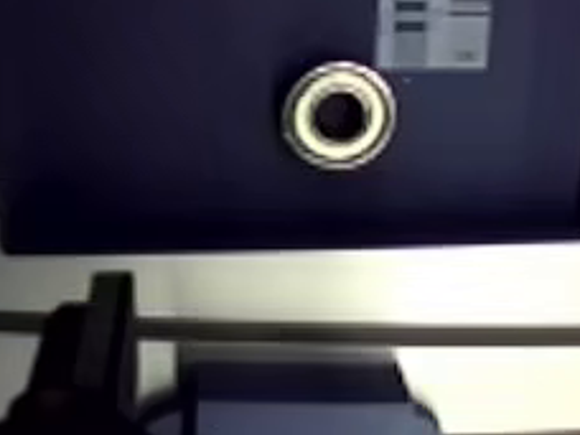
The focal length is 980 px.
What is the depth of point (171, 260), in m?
0.329
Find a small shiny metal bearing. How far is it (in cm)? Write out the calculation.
Pixel: (337, 115)
Endpoints: (283, 115), (395, 115)
Size in pixels = 395 − 283 = 112 px
Actual size ≈ 3.4 cm
Depth = focal length × actual size / size in pixels = 980 × 3.4 / 112 = 29.8 cm
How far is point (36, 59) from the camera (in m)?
0.294
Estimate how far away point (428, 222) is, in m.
0.309
